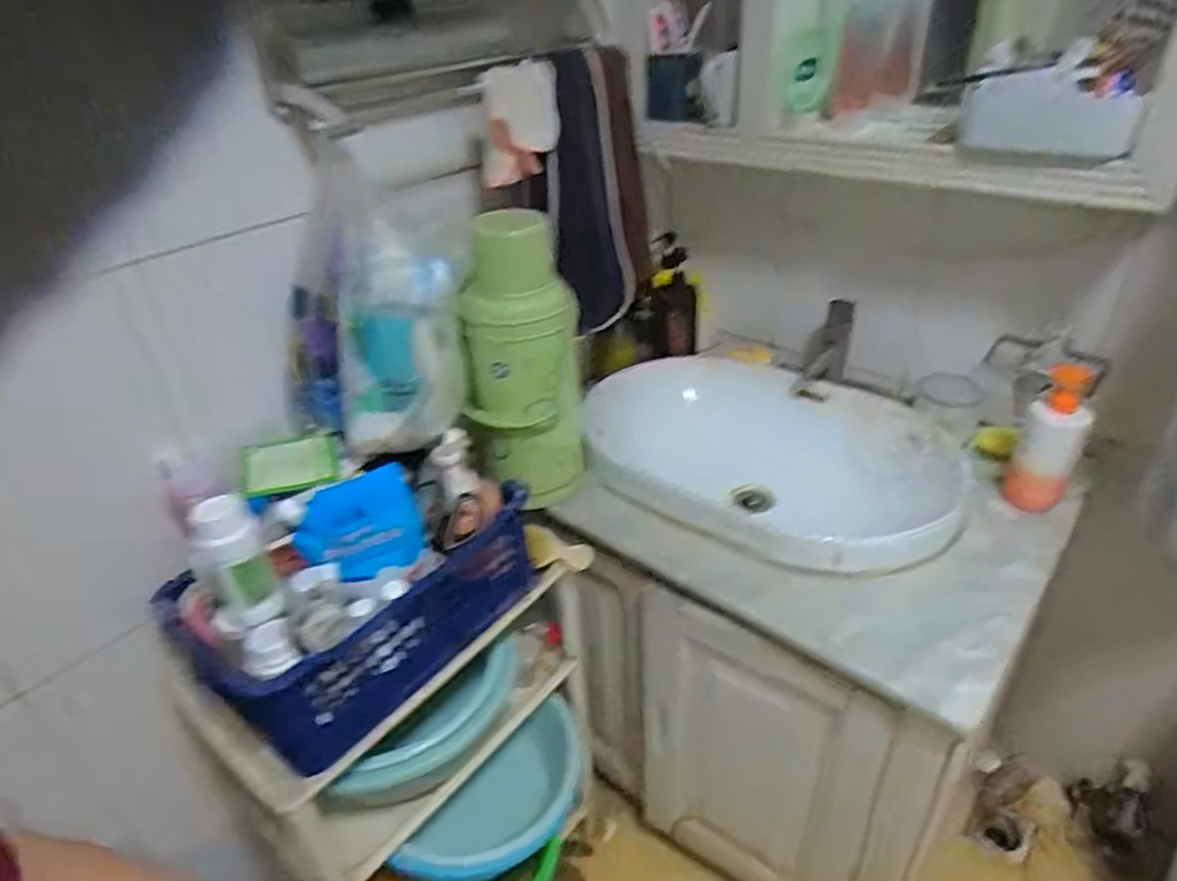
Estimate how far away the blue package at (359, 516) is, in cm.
77.0
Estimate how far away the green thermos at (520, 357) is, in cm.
98.6
